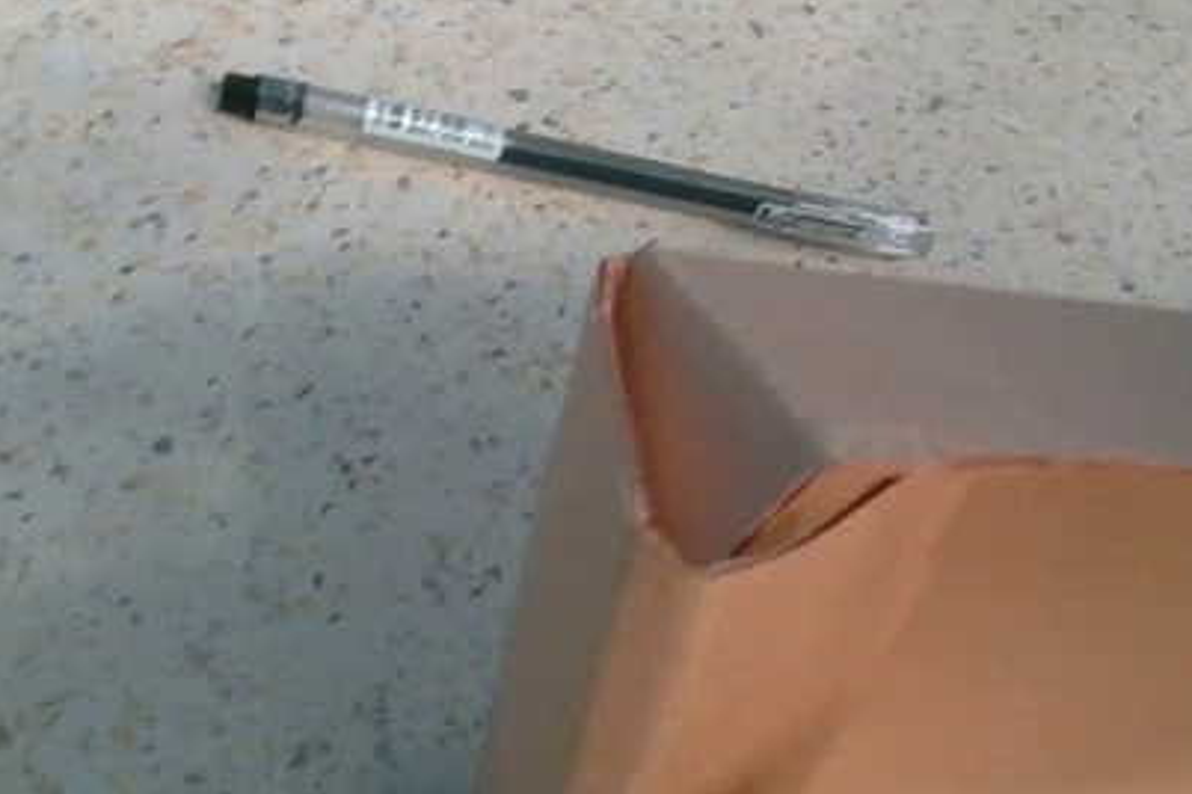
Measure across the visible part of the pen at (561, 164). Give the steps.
True size ≈ 14.4 cm
Opposite edges: (222, 93), (929, 242)
Size in the image = √((929 − 222)² + (242 − 93)²) = 723 px
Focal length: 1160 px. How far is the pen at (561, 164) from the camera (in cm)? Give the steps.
Depth = focal length × true size / size in the image = 1160 × 14.4 / 723 = 23.1 cm
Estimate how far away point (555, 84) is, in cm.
24.2
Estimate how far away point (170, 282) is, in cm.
19.1
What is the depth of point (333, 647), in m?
0.166
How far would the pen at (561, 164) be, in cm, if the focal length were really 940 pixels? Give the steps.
Depth = focal length × true size / size in the image = 940 × 14.4 / 723 = 18.7 cm
